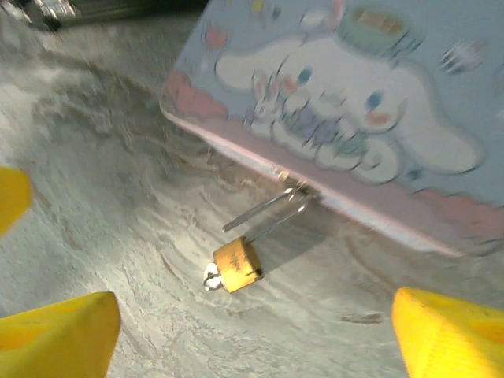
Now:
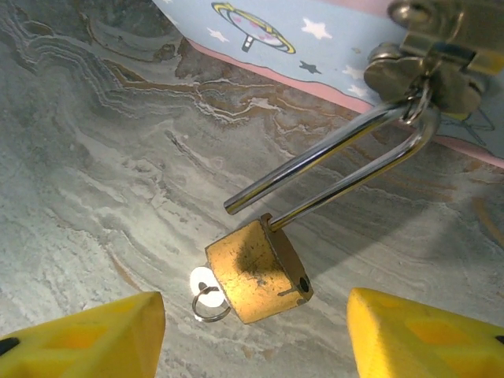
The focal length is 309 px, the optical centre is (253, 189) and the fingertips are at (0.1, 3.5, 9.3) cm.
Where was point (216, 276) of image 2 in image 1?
[217, 266]
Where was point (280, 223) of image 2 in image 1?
[250, 240]
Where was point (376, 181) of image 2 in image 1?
[300, 224]
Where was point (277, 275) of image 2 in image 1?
[245, 264]
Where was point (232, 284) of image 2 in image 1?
[224, 270]
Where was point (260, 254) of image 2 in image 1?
[239, 254]
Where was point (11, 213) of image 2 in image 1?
[108, 229]
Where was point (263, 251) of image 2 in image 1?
[240, 252]
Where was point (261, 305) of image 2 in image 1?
[237, 281]
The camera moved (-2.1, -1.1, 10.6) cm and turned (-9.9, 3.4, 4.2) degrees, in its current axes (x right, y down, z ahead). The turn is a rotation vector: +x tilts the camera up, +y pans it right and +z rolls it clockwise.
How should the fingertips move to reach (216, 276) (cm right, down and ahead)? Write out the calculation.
Match in image 1: (217, 266)
Lens distortion: small
Corrected for the turn = (217, 266) rotated by (9.9, -3.4, -4.2) degrees = (203, 215)
Shift in y = 215 - 276 = -61 px
Pixels from centre = 215 - 189 = 26 px
Depth = (focal length * move down - pixels from centre * move ahead) / shift = (309 * (-1.1) - 26 * 10.6) / (-61) = (-339.9 - 275.6) / (-61) = -615.5 / (-61) = 10.1 cm
Right of the camera = (x - centre x) * depth / focal length = (216 - 253) * 10.1 / 309 = -1.2 cm
Down from the camera = (y - centre y) * depth / focal length = (276 - 189) * 10.1 / 309 = 2.8 cm
From the fingertips = (right, down, depth) - fingertips = (-1.2, 2.8, 10.1) - (0.1, 3.5, 9.3) = (-1.3, -0.7, 0.8) cm
If I closed now, would that point be between the fingertips? maybe
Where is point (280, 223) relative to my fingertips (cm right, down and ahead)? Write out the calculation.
Match in image 1: (250, 240)
Lens distortion: small
Corrected for the turn = (250, 240) rotated by (9.9, -3.4, -4.2) degrees = (234, 187)
Shift in x = 234 - 280 = -46 px
Pixels from centre = 234 - 253 = -19 px
Depth = (focal length * move right - pixels from centre * move ahead) / shift = (309 * (-2.1) - (-19) * 10.6) / (-46) = (-648.9 - (-201.4)) / (-46) = -447.5 / (-46) = 9.7 cm
Right of the camera = (x - centre x) * depth / focal length = (280 - 253) * 9.7 / 309 = 0.8 cm
Down from the camera = (y - centre y) * depth / focal length = (223 - 189) * 9.7 / 309 = 1.1 cm
From the fingertips = (right, down, depth) - fingertips = (0.8, 1.1, 9.7) - (0.1, 3.5, 9.3) = (0.7, -2.4, 0.4) cm
If I closed now, would that point be between the fingertips? no
